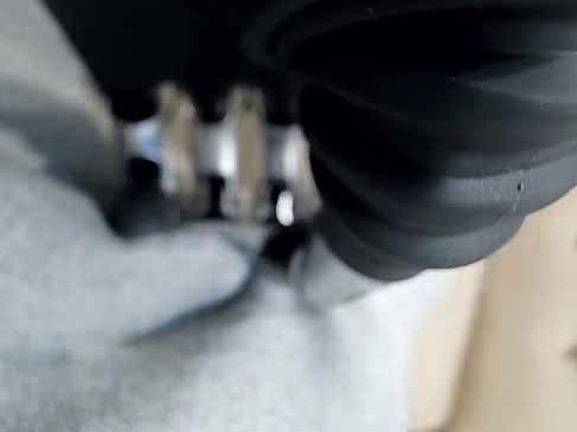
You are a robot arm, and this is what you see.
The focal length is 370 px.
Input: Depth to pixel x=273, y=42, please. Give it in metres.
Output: I'd say 0.076m.
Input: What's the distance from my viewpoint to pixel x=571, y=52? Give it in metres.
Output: I'd estimate 0.060m.
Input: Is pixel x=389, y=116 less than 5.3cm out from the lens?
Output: No
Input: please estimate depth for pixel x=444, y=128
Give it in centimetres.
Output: 6.6cm or so.
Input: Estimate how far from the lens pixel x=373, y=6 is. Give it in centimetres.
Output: It's roughly 6.1cm from the lens.
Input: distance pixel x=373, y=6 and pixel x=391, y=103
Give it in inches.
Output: Estimated: 0.6in.
